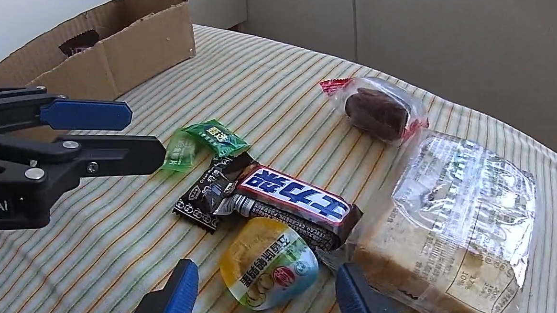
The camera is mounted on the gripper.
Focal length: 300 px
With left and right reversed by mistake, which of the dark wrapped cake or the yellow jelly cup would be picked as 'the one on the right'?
the yellow jelly cup
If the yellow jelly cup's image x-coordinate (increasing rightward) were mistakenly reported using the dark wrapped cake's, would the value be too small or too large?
too large
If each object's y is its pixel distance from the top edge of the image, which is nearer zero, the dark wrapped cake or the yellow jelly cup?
the dark wrapped cake
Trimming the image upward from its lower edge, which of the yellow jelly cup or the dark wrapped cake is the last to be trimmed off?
the dark wrapped cake
